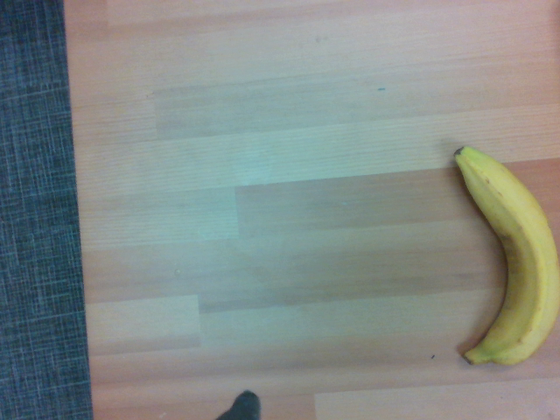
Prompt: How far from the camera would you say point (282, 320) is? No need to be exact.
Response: 17 inches

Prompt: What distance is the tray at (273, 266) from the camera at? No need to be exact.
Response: I'd need a view that shows the tray, and this one doesn't.

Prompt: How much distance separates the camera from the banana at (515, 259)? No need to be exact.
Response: 16 inches

